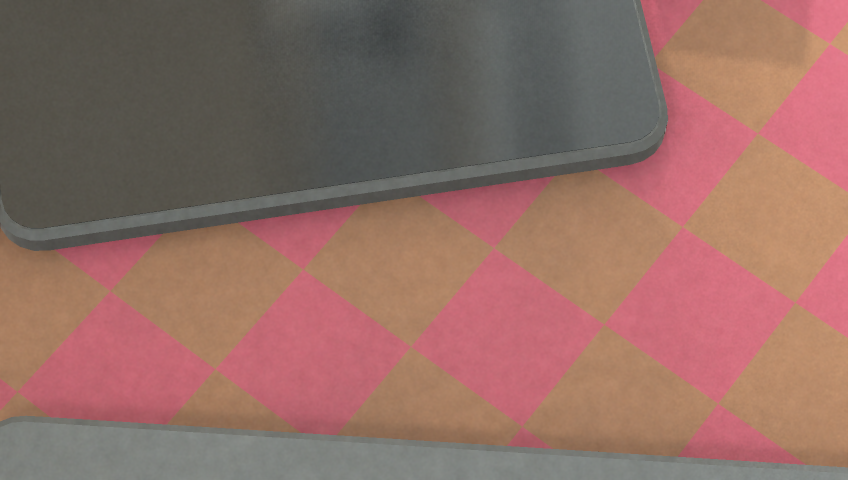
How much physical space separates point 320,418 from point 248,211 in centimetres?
4.7

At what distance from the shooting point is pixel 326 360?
445 millimetres

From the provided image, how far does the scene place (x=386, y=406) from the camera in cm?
44.1

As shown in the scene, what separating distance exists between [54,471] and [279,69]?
10.1 cm

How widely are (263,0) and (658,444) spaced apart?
12.9cm

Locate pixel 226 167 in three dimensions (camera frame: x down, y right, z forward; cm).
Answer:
(-1.5, -4.1, 45.5)

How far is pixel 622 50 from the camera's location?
468 millimetres

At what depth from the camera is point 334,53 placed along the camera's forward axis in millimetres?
467

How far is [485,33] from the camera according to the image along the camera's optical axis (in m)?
0.47

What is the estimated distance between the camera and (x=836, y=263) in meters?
0.46

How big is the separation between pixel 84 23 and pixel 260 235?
61 mm

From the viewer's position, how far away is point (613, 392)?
443 millimetres

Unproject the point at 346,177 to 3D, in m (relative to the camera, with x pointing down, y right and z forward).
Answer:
(-0.013, -0.016, 0.454)

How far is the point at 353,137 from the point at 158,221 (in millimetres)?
44

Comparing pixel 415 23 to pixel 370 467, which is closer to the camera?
pixel 370 467

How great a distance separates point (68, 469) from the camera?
42.2 cm

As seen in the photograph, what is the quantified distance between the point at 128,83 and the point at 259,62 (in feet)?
0.09

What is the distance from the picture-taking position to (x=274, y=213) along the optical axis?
0.46 meters

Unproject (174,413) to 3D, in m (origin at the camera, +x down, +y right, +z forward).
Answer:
(0.035, -0.050, 0.440)
